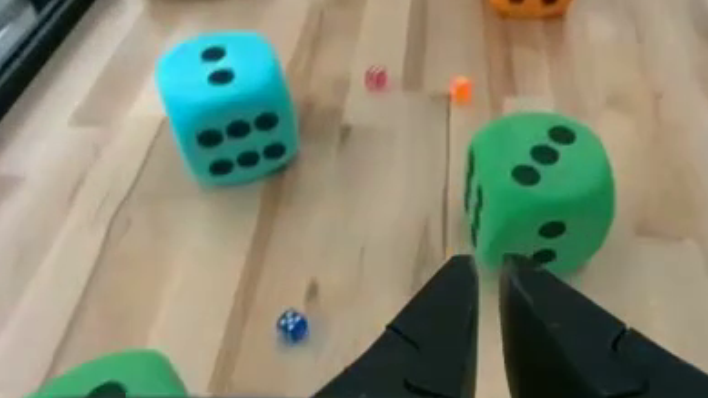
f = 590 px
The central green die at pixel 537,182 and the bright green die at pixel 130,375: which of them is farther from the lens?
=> the central green die
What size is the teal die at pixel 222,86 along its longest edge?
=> 108 mm
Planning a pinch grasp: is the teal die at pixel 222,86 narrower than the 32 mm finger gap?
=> nope
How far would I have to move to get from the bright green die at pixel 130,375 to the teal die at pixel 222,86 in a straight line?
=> 195 mm
